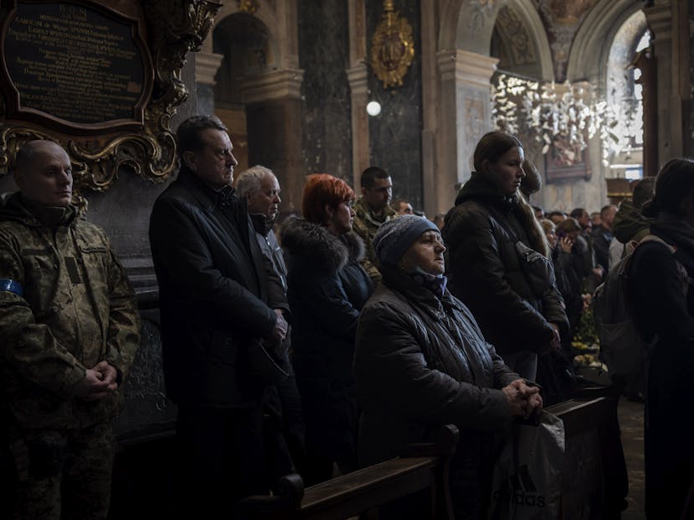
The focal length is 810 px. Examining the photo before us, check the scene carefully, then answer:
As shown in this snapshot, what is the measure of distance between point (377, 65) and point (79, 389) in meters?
11.3

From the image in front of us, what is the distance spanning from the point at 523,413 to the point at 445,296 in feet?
1.66

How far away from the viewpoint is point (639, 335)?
127 inches

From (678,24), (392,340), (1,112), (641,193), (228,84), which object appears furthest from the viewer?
(228,84)

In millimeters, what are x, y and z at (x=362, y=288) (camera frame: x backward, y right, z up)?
(-3924, 77, -140)

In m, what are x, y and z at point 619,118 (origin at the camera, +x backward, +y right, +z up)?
(-19.77, 6.62, 3.43)

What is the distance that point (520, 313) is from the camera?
11.5 feet

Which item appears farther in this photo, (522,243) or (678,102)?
(678,102)

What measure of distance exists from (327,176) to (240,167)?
11647 mm

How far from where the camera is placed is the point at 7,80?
11.0 ft

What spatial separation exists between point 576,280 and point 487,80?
592 cm

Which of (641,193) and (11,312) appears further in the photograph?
(641,193)

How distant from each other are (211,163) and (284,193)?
35.7 feet

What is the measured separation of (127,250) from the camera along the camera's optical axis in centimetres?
386

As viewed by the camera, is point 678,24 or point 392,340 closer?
point 392,340

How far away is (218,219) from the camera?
10.3 ft

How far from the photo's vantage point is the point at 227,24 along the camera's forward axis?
46.3ft

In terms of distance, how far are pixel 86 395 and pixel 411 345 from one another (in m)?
1.09

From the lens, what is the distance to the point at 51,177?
2.79 meters

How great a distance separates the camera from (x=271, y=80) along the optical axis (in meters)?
14.0

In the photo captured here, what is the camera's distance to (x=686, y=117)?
33.1 feet

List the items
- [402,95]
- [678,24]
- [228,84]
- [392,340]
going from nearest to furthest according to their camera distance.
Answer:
[392,340]
[678,24]
[402,95]
[228,84]

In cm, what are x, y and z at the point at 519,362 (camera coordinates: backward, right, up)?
(-369, 78, -47)
